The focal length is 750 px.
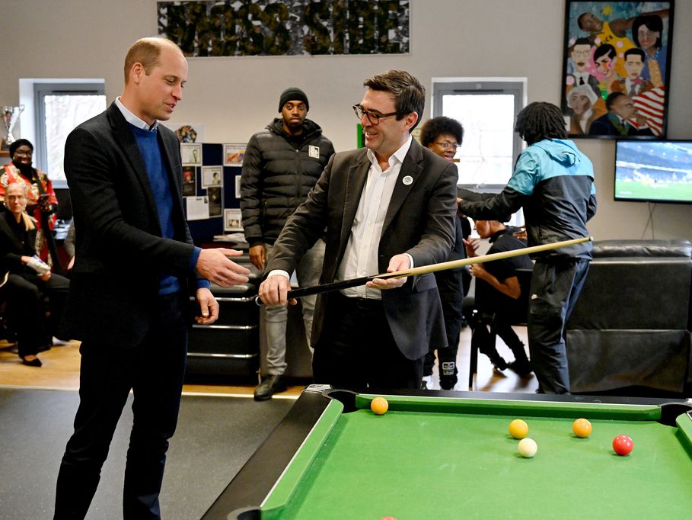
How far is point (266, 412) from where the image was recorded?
13.1ft

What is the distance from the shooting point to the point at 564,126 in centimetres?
361

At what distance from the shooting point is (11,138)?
7.05 meters

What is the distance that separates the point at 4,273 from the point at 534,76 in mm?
4509

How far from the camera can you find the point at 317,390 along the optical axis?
77.4 inches

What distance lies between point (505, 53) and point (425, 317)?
15.6 feet

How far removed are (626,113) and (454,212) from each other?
185 inches

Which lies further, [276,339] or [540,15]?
[540,15]

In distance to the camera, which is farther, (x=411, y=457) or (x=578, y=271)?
(x=578, y=271)

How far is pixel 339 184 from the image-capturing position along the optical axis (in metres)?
2.38

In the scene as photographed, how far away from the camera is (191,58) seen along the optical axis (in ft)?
22.8

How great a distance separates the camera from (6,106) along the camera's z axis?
23.6ft

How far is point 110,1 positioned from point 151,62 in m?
5.55

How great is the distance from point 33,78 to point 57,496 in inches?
239

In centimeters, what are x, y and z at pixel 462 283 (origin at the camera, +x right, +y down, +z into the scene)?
(62, 12, 403)

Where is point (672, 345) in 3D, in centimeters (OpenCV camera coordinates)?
(171, 44, 393)

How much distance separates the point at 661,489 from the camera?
148 cm

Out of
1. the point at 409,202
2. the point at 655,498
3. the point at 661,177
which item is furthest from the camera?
the point at 661,177

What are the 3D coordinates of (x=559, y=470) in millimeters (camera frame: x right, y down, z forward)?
(446, 439, 1570)

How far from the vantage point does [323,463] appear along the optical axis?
1.59 metres

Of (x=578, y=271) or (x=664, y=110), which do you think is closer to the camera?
(x=578, y=271)

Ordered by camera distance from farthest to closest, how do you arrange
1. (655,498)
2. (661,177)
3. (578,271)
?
(661,177)
(578,271)
(655,498)

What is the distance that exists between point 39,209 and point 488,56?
392cm
